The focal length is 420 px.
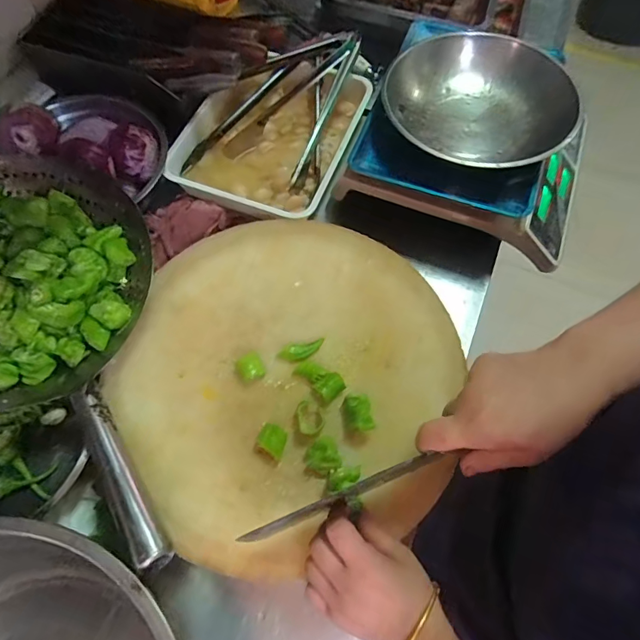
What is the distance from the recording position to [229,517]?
421 millimetres

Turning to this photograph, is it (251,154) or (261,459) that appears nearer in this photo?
(261,459)

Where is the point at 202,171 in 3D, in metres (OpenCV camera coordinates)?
(-0.177, -0.224, 0.640)

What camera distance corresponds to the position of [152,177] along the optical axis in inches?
23.07

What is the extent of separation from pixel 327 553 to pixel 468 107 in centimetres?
60.6

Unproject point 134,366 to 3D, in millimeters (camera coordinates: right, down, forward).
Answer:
(-212, 53, 483)

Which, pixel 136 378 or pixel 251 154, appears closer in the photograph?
pixel 136 378

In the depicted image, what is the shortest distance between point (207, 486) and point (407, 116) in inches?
21.20

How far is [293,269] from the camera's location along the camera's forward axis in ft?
1.79

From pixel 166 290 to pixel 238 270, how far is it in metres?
0.09

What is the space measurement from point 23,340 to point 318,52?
0.61m

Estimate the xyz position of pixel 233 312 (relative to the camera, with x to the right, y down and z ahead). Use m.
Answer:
(-0.109, -0.009, 0.530)

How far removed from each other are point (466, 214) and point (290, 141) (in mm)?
305

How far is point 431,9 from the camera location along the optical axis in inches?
28.70

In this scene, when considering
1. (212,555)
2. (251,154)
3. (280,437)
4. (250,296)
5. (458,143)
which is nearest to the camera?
(212,555)

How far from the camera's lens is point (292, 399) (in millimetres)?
488

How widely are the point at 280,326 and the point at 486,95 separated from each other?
449 mm

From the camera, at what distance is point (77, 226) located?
51.7 cm

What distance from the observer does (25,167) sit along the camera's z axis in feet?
1.67

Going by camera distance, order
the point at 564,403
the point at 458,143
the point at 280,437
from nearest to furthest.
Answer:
the point at 564,403
the point at 280,437
the point at 458,143

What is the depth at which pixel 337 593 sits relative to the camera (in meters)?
0.36

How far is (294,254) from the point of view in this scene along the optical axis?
1.798 ft

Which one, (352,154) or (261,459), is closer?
(261,459)
